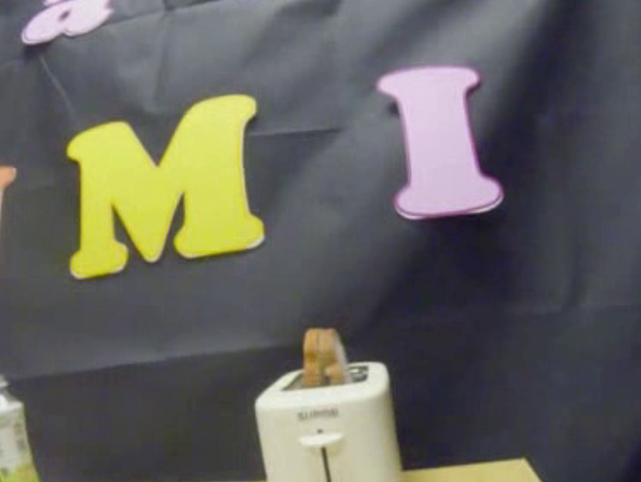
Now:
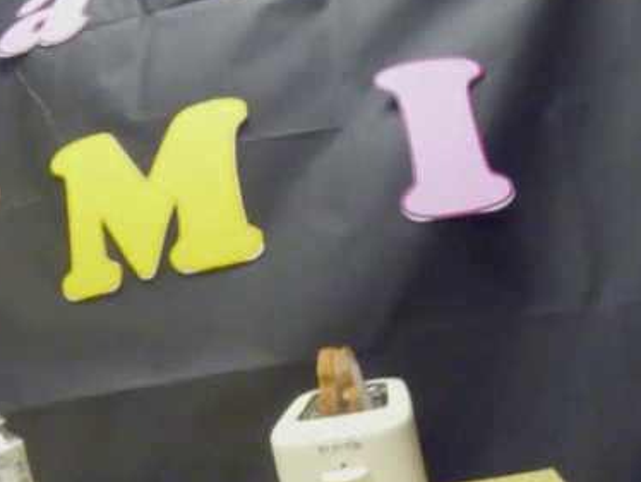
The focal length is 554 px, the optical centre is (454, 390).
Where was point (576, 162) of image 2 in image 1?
[565, 169]
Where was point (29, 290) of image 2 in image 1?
[38, 267]
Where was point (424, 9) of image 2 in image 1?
[429, 18]
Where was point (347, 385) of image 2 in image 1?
[330, 362]
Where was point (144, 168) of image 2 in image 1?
[156, 158]
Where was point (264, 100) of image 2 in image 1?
[273, 98]
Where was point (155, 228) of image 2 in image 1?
[161, 214]
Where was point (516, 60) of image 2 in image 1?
[514, 70]
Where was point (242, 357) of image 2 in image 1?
[237, 340]
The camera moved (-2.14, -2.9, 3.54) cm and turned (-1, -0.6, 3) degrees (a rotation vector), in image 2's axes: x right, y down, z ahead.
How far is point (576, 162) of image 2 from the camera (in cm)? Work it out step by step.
Match in image 1: (565, 169)
Lens distortion: too large to triangulate
Depth ≈ 78.7 cm
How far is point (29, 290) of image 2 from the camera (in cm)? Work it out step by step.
Match in image 1: (38, 267)
Lens distortion: too large to triangulate
Depth ≈ 68.7 cm
